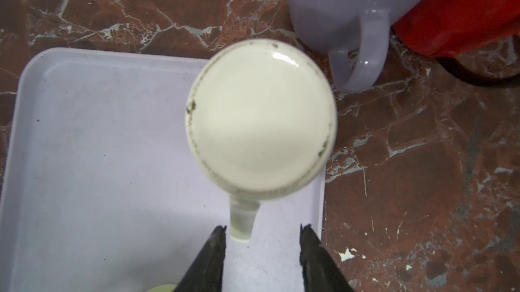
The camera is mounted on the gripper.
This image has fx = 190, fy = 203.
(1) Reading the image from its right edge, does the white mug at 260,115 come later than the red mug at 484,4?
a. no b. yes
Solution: b
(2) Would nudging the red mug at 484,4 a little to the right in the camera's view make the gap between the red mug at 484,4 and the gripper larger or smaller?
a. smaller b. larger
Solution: b
